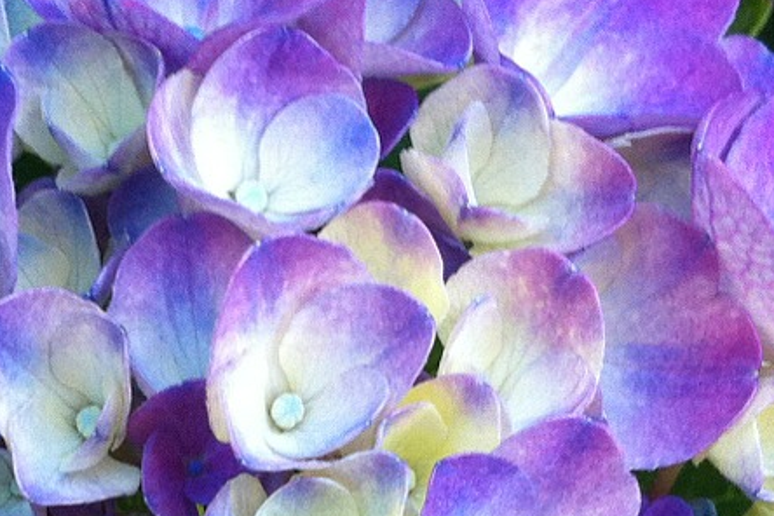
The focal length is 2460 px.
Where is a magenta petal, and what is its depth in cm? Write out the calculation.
Position in the image: (670, 340)
Edges: (649, 208), (685, 459)
Apparent size = √((685 − 649)² + (459 − 208)²) = 254 px
True size ≈ 2.3 cm
Depth = focal length × true size / apparent size = 2460 × 2.3 / 254 = 22.3 cm
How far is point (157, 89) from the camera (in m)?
0.223
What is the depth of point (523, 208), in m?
0.230
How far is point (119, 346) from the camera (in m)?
0.220
